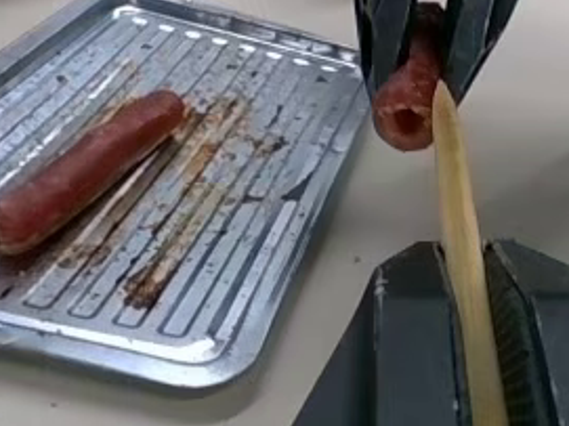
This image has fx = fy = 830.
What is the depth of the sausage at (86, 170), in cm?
26.2
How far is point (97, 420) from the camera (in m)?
0.194
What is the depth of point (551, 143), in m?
0.343
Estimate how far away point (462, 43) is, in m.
0.202
